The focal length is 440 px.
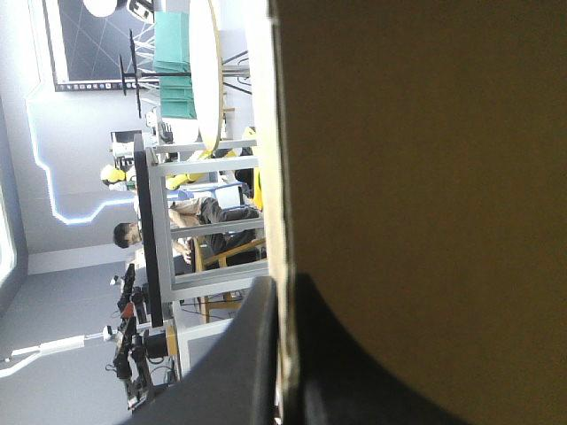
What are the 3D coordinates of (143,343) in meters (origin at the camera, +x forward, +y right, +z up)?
(1.898, -0.585, -0.661)

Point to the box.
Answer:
(425, 177)

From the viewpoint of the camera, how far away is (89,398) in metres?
3.305

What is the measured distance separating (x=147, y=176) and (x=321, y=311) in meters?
1.842

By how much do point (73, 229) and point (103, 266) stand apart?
1.793 ft

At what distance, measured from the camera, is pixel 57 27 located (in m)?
4.644

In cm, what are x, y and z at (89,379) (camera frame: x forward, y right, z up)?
(348.6, -149.6, -148.9)

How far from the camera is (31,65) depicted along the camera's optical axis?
4645 mm

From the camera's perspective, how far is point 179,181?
11.789ft

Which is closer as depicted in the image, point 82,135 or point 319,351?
point 319,351

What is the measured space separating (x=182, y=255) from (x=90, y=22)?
2904 mm

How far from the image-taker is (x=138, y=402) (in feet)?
6.333

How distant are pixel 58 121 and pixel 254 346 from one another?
5384 mm

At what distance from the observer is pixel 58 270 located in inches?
201.42

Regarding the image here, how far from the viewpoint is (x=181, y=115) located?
3286 millimetres

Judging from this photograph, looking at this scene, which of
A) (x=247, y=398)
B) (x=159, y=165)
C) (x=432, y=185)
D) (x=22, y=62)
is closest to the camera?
(x=247, y=398)

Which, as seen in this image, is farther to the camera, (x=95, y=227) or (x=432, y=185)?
(x=95, y=227)

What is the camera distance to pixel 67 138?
4889 millimetres
